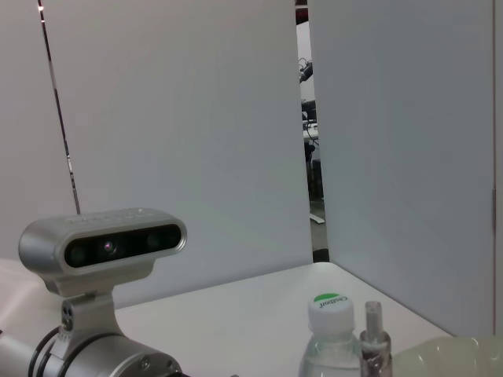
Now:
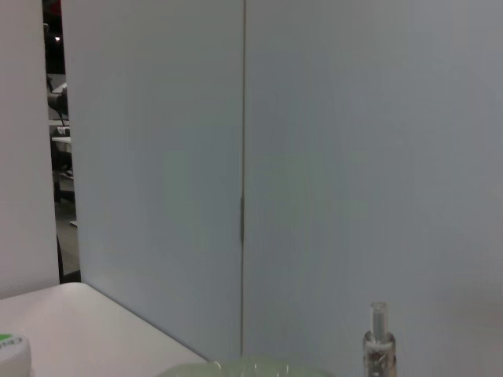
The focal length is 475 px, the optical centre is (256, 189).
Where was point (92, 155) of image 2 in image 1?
[338, 153]
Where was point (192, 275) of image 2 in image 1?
[439, 260]
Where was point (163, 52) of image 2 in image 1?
[409, 61]
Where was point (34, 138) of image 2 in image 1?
[291, 142]
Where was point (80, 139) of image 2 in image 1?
[327, 140]
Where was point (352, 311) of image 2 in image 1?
out of view
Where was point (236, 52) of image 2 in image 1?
[486, 57]
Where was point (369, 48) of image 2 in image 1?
out of view
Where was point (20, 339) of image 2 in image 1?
[345, 298]
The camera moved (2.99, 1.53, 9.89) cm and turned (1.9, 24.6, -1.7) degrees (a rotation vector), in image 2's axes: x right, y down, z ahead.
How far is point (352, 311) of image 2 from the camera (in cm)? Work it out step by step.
Same point in image 1: out of view, so can't triangulate
Depth by eye ~ 39.5 cm
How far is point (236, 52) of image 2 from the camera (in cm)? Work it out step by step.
Same point in image 1: (486, 57)
Lens distortion: small
Without the rotation = (486, 57) rotated by (-1.9, -24.6, 1.7) degrees = (268, 90)
Disparity in y = 90 - 52 = 38 px
Pixels from centre = 90 - 189 = -99 px
Depth = (focal length * move down - pixels from centre * move ahead) / disparity = (475 * 1.53 - (-99) * 9.89) / 38 = (726.75 - (-979.11)) / 38 = 1705.86 / 38 = 44.9 cm
